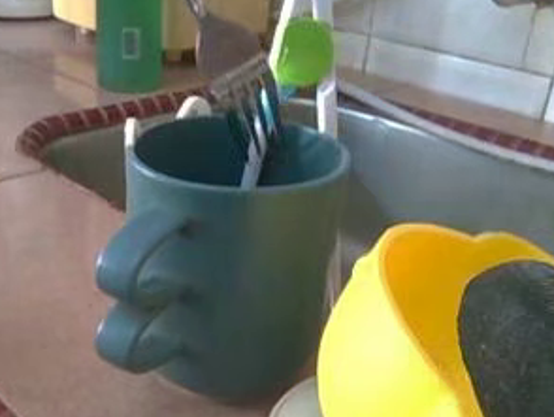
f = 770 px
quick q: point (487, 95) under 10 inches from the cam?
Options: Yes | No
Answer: No
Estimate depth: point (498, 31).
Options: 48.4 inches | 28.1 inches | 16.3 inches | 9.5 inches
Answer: 28.1 inches
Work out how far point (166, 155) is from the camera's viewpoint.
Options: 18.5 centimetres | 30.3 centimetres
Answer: 30.3 centimetres
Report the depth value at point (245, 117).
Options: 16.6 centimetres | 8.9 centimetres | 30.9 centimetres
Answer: 30.9 centimetres
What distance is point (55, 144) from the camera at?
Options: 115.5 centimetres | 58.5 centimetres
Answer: 58.5 centimetres
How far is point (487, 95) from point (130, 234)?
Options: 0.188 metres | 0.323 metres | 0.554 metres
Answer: 0.554 metres
